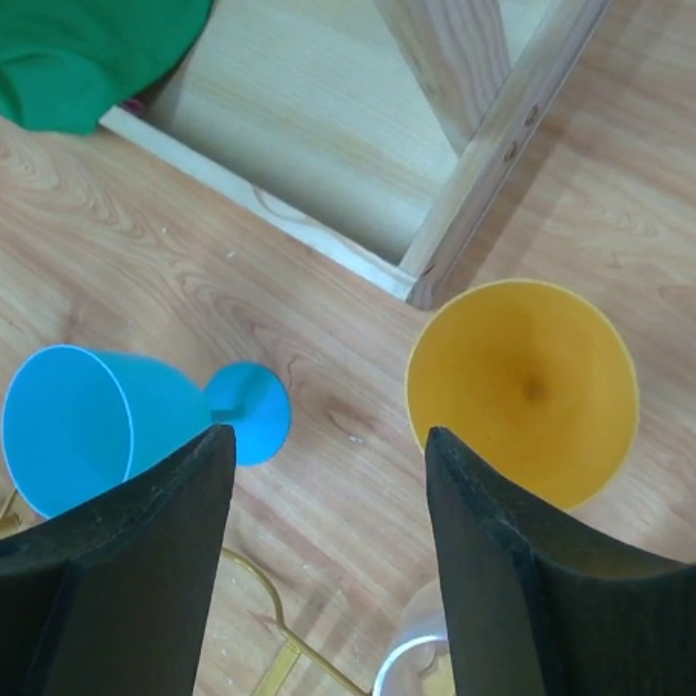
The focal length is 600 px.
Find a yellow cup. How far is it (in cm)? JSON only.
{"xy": [520, 367], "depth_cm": 30.0}
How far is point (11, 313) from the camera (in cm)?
51.5
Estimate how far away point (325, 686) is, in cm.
40.9
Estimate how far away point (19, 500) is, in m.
0.508
